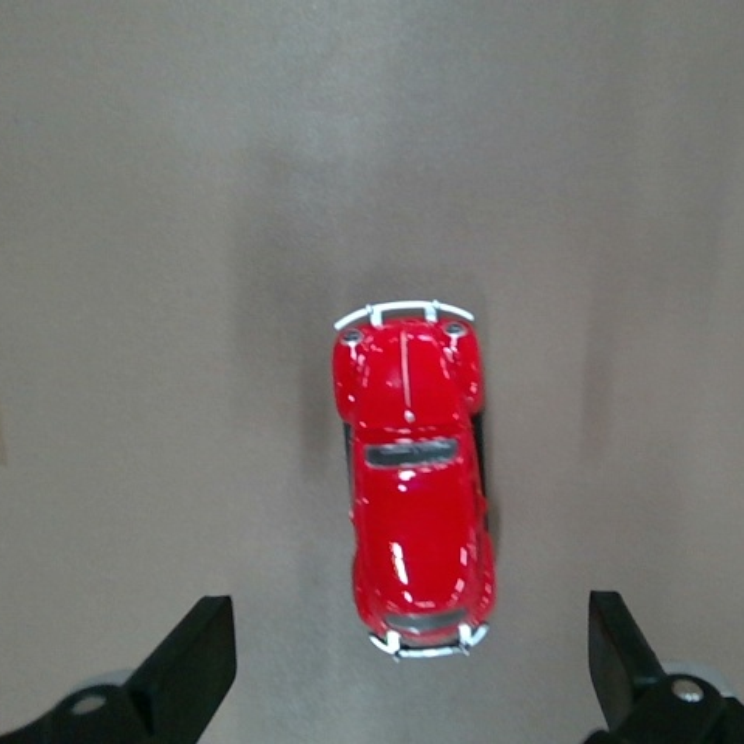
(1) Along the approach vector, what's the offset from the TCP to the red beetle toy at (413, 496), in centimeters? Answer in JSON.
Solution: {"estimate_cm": 1.0}
